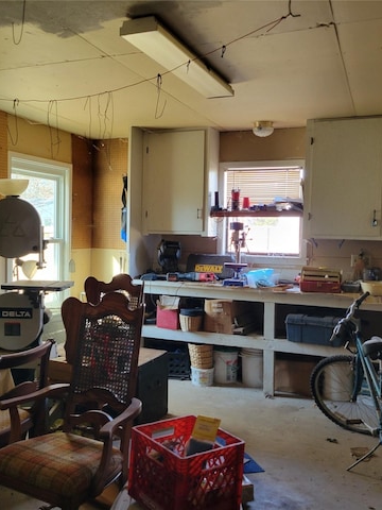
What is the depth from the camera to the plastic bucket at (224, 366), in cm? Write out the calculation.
Edges: (226, 347), (226, 385)
Physical size across the line of sight ≈ 33.2 cm
Size in pixels = 385 - 347 = 38 px
Focal length ≈ 480 px
Depth = focal length · physical size / size in pixels = 480 · 33.2 / 38 = 419.4 cm
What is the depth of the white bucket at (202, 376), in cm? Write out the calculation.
Edges: (190, 376), (213, 376)
Physical size across the line of sight ≈ 20.3 cm
Size in pixels = 213 - 190 = 23 px
Depth = focal length · physical size / size in pixels = 480 · 20.3 / 23 = 423.7 cm
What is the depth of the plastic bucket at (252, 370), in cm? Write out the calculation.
Edges: (251, 348), (251, 387)
Physical size across the line of sight ≈ 34.1 cm
Size in pixels = 387 - 348 = 39 px
Depth = focal length · physical size / size in pixels = 480 · 34.1 / 39 = 419.7 cm
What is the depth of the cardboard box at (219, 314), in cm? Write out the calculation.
Edges: (219, 299), (219, 333)
Physical size across the line of sight ≈ 29.0 cm
Size in pixels = 333 - 299 = 34 px
Depth = focal length · physical size / size in pixels = 480 · 29.0 / 34 = 409.4 cm
